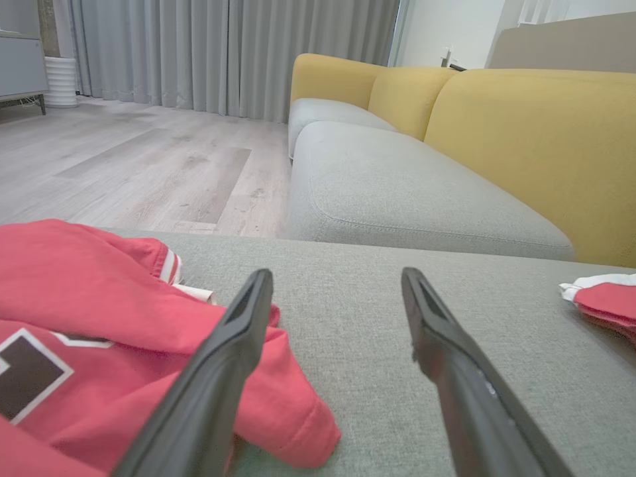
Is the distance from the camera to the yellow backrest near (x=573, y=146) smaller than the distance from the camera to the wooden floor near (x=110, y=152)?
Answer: yes
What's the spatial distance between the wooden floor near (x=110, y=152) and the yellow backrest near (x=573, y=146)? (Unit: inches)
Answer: Roughly 77.7 in in a straight line.
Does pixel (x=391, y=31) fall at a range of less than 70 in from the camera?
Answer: no
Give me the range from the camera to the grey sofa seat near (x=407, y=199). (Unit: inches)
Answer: 24.0 in or so.
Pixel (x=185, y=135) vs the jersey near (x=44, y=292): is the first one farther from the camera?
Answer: yes
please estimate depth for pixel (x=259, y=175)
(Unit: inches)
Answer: Roughly 68.8 in.
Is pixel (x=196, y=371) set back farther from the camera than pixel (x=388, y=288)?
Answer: no
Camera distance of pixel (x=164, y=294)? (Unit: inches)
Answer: About 8.2 in from the camera.
